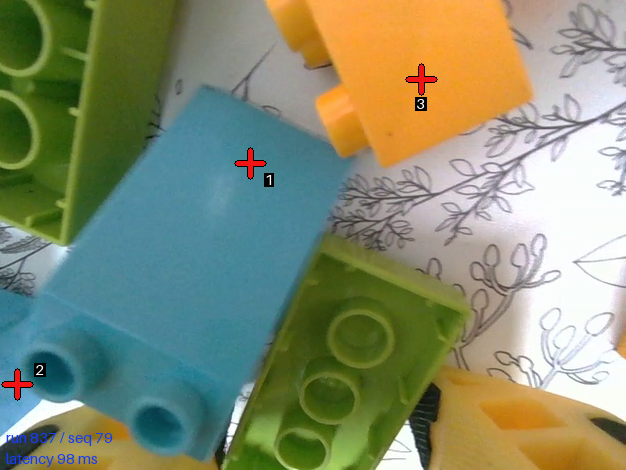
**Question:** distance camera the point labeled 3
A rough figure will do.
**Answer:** 4 centimetres

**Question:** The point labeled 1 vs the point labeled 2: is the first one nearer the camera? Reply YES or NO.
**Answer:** YES

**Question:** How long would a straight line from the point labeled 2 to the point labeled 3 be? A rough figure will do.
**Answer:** 11 centimetres

